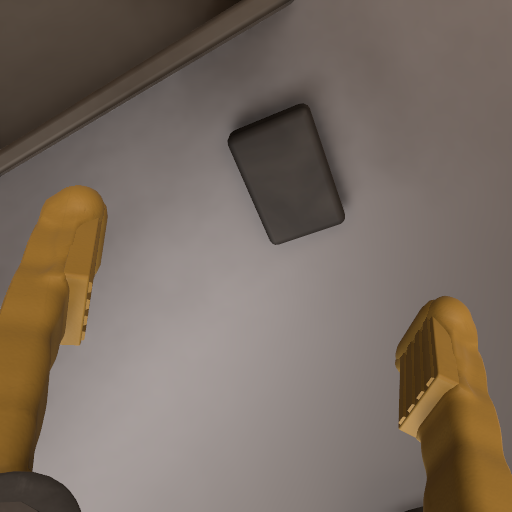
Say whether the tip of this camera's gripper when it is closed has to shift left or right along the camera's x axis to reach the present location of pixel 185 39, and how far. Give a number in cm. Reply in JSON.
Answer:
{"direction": "left", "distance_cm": 2.5}

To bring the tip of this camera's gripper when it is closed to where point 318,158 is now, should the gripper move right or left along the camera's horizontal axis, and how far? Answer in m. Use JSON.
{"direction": "right", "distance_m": 0.026}

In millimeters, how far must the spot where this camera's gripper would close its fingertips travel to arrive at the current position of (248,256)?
98

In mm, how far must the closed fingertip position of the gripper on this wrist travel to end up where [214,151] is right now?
93

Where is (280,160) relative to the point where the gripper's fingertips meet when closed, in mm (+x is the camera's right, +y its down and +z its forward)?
(9, -51, 54)

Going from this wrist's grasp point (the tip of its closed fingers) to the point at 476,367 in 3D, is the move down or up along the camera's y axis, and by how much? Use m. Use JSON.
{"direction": "down", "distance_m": 0.022}

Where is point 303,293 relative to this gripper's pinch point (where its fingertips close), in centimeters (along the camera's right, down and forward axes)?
(2.5, 1.4, 10.8)

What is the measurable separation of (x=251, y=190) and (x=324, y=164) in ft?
0.118

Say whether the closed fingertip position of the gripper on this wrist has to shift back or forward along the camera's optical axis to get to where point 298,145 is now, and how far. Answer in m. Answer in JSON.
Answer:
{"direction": "forward", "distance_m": 0.050}

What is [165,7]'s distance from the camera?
17.1cm

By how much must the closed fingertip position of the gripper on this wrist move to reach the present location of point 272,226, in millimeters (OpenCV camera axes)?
(6, -22, 71)

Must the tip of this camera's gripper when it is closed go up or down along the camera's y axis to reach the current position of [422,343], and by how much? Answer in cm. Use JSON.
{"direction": "down", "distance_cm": 1.8}

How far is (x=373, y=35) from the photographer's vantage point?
177mm

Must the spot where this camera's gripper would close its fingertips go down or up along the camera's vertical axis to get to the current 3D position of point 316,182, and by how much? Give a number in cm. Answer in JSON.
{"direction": "up", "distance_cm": 4.2}

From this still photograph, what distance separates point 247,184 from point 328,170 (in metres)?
0.038

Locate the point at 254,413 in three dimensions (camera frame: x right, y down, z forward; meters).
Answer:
(-0.001, 0.112, 0.296)

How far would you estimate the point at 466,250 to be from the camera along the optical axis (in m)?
0.224

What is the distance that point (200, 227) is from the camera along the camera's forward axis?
0.225m

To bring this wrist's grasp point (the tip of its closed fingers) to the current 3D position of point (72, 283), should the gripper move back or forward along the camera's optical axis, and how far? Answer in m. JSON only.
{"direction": "back", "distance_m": 0.043}

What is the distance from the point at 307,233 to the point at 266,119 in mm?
58
